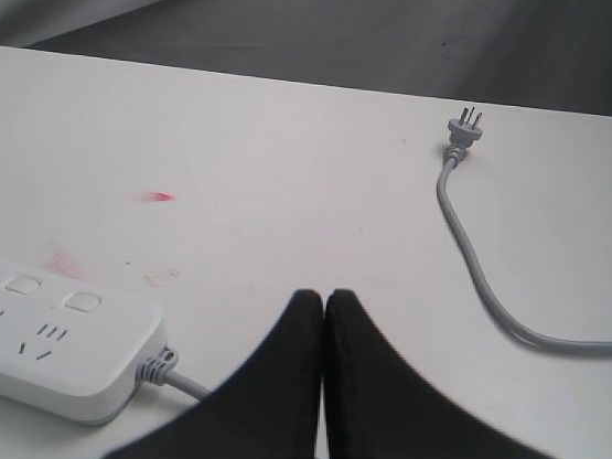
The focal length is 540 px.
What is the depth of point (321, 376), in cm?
10.5
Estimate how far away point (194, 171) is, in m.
0.501
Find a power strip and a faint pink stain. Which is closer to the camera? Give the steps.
Power strip: pixel (56, 343), depth ≈ 29.2 cm
Faint pink stain: pixel (152, 196), depth ≈ 46.3 cm
Depths: 29.2 < 46.3
Closer to the camera: power strip
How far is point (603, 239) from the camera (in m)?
0.453
